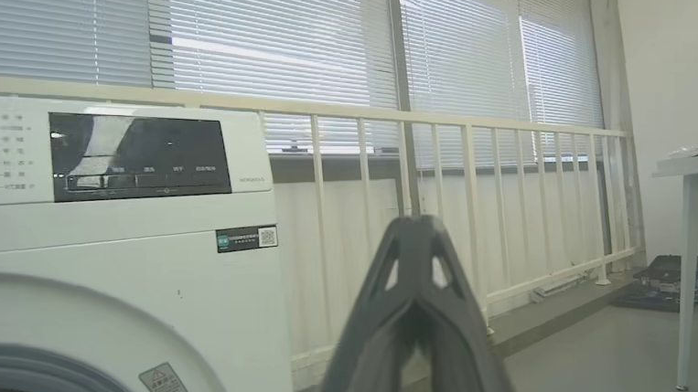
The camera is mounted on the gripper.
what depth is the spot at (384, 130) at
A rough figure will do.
1.7 m
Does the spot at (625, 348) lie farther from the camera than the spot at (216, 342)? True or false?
true
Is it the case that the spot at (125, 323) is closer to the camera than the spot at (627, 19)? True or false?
true
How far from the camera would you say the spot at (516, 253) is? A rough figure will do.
1.9 m
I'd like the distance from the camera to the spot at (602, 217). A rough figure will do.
2.3 m
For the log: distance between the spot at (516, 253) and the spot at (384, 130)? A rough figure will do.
0.8 m
